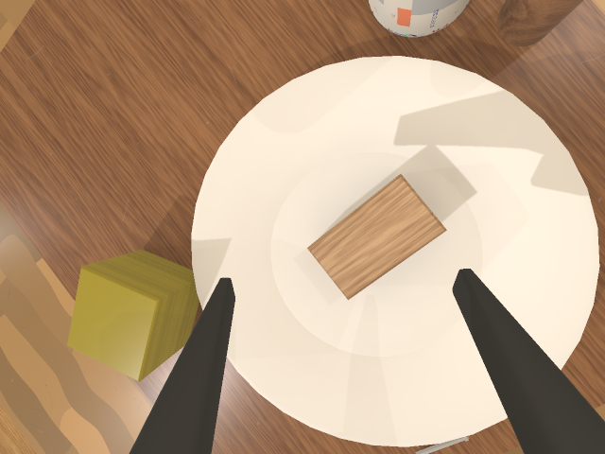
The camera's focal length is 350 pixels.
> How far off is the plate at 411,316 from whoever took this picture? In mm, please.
201 mm
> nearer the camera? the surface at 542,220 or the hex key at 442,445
the surface at 542,220
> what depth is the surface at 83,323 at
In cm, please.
20.1 cm
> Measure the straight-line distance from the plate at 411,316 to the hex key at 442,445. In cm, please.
8.1 cm
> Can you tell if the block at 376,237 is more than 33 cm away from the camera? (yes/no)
no
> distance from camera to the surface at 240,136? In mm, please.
196 mm
